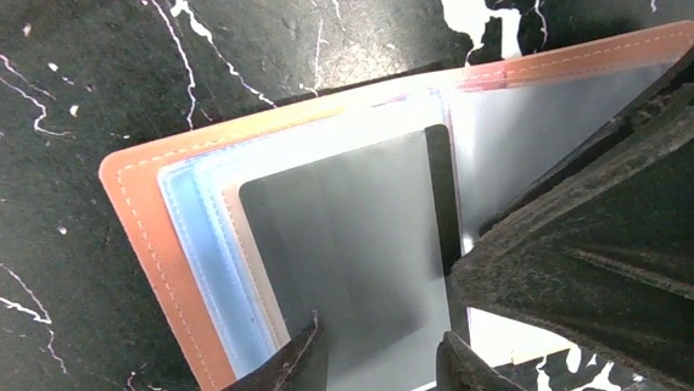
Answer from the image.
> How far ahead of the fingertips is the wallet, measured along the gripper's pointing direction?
1.4 centimeters
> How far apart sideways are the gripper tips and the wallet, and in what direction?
left: 1.8 centimeters
